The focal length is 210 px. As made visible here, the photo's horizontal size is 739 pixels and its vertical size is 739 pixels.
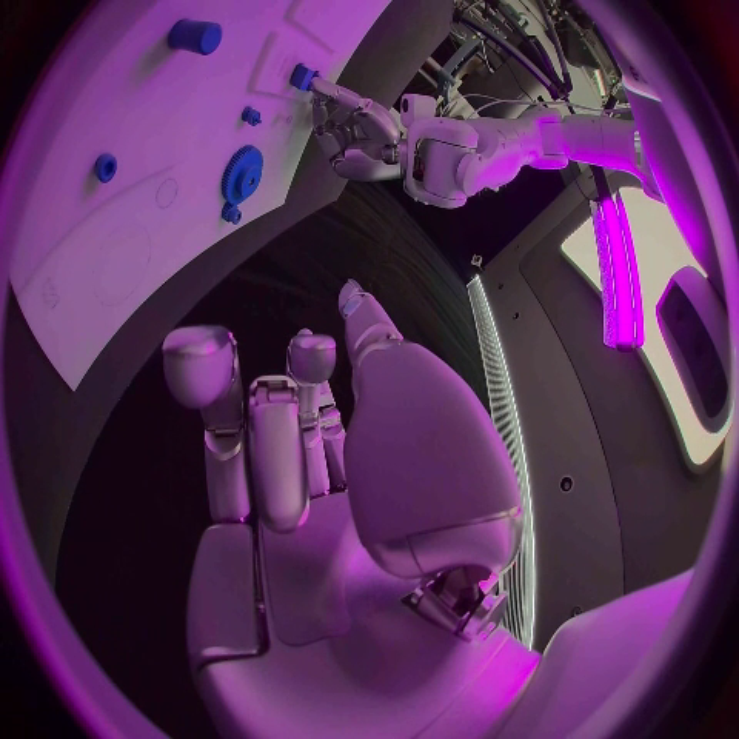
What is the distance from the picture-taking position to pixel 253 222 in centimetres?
28.7

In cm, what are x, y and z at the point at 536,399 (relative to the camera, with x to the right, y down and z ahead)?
(156.2, 22.3, 147.2)

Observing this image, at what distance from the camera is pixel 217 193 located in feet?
0.541

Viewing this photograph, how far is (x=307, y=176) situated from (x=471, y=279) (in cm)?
317.4

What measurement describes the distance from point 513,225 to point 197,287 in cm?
340.4

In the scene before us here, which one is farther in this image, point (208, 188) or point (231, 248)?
point (231, 248)

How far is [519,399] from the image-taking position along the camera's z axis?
163.1 centimetres

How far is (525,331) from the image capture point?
180.7cm

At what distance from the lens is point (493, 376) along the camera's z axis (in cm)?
199.2

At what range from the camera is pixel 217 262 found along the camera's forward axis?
26.0cm

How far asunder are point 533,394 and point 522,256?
1.609 meters

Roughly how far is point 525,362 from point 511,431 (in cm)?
60.5

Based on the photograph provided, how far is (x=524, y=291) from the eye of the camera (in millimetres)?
1960

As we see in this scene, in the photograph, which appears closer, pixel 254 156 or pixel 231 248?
pixel 254 156

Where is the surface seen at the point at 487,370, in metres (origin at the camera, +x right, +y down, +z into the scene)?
(1.395, 0.014, 2.089)

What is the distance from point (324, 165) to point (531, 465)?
6.532 feet

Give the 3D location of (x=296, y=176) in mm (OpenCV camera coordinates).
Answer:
(-124, -286, 309)

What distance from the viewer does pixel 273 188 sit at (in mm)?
267

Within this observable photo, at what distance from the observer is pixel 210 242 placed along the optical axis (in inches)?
7.98

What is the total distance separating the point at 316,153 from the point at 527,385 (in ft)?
7.060
